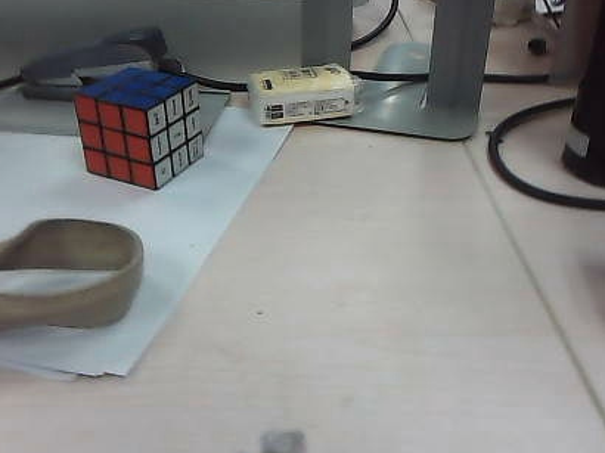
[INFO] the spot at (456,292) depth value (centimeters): 36
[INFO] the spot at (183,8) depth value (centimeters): 56
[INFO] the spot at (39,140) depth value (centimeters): 51
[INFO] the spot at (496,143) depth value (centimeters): 49
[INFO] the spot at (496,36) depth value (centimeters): 73
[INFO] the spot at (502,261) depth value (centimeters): 38
